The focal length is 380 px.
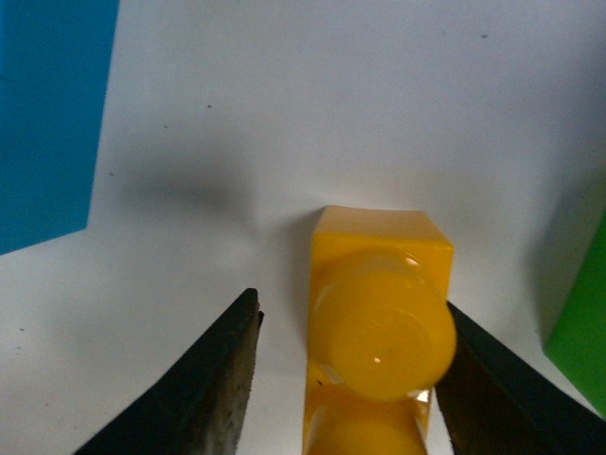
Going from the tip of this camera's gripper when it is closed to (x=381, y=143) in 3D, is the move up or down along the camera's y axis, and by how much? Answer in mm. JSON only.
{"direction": "up", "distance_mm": 46}

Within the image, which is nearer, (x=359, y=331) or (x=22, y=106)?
(x=359, y=331)

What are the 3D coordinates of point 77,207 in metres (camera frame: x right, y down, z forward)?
(-0.078, -0.009, 0.131)

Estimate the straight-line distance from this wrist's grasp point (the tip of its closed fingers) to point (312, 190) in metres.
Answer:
0.039

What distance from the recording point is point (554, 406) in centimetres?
6.2

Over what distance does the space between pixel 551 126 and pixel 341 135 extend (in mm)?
61

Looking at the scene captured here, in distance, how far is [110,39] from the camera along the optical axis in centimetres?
12.1

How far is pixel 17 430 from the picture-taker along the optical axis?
170mm

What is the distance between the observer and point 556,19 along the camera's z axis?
0.340ft

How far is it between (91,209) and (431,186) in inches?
4.71

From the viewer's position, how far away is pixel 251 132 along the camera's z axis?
122 mm

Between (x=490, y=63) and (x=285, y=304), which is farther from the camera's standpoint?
(x=285, y=304)

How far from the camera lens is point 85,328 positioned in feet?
0.496

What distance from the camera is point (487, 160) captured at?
11.4cm

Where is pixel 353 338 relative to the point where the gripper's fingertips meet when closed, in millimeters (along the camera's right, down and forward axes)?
(0, 2, -29)

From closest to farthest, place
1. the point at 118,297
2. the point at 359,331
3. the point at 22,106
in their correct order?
the point at 359,331, the point at 22,106, the point at 118,297

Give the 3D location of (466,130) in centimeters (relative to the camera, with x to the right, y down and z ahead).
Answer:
(4.9, -3.1, 11.3)

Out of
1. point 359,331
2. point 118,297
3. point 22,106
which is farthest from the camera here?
point 118,297

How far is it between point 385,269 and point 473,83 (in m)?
0.071

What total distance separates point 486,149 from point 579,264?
0.154 ft

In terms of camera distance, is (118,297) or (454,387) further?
(118,297)

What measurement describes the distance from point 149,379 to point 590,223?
0.166 metres

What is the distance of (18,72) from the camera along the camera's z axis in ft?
0.308

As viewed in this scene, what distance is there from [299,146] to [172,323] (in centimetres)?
8.2

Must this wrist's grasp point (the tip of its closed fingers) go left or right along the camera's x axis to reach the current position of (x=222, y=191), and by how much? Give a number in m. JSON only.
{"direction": "left", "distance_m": 0.038}

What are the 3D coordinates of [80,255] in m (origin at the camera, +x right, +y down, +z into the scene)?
(-0.085, 0.009, 0.144)

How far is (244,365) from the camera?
84mm
